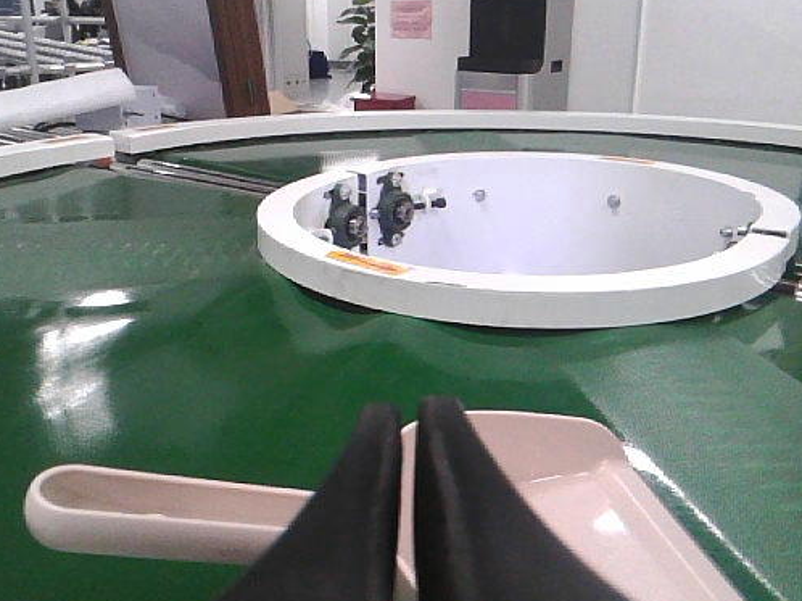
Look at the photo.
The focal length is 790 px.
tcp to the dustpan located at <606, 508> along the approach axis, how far 22.7 centimetres
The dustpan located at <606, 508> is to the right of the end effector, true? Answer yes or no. yes
